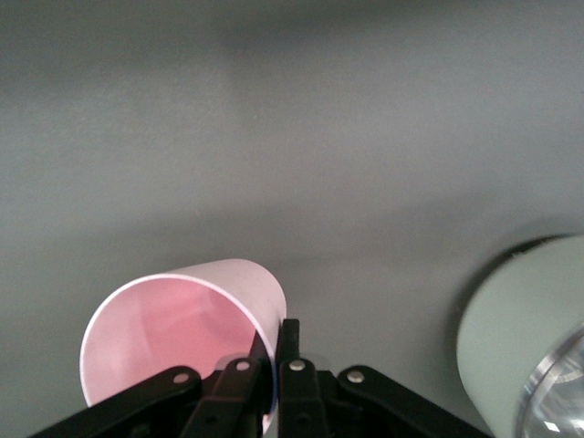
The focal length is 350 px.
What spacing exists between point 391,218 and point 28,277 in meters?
0.408

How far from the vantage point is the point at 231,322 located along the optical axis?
9.46 inches

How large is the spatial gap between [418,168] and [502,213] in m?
0.104

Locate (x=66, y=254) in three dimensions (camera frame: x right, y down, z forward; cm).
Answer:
(-25.2, 3.7, 38.6)

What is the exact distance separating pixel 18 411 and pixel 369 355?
0.444 m

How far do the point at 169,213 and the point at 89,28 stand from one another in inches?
7.35

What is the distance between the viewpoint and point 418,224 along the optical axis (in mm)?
374

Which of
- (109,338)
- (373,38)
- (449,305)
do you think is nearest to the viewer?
(109,338)

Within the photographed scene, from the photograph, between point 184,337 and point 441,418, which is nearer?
point 441,418

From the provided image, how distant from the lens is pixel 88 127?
0.349m

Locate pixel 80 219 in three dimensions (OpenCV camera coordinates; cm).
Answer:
(-22.9, -0.1, 37.5)

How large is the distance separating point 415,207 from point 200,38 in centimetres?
26.9

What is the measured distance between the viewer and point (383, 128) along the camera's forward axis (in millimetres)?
348

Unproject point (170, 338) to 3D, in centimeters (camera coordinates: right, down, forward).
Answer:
(-7.3, 7.0, 20.8)

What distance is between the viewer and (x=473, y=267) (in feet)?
1.268

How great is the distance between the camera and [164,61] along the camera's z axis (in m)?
0.333

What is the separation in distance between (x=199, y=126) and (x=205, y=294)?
18.3 centimetres

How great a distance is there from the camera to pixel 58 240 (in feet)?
1.252

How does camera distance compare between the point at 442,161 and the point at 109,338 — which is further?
the point at 442,161

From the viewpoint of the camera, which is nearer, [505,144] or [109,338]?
[109,338]

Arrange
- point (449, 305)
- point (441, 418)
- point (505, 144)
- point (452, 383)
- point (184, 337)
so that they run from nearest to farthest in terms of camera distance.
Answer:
point (441, 418) < point (184, 337) < point (505, 144) < point (449, 305) < point (452, 383)

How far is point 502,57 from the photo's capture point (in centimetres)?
33.0

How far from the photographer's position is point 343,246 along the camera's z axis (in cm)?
38.1
